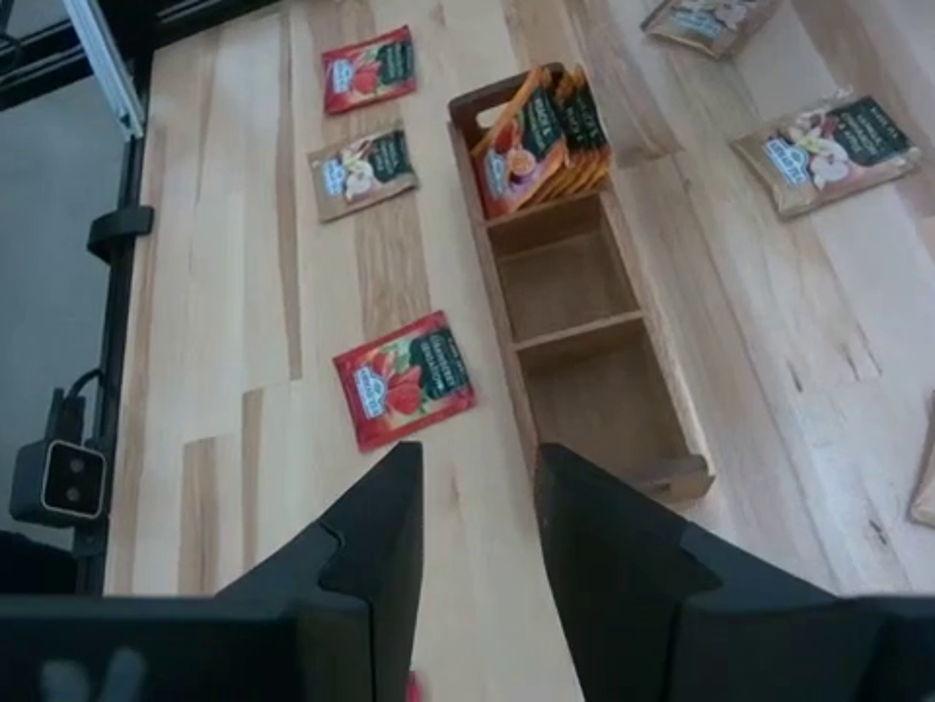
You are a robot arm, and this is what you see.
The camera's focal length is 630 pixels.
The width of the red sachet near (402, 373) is 73mm.
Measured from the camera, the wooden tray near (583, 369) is 340mm away.
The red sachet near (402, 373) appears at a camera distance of 380mm.
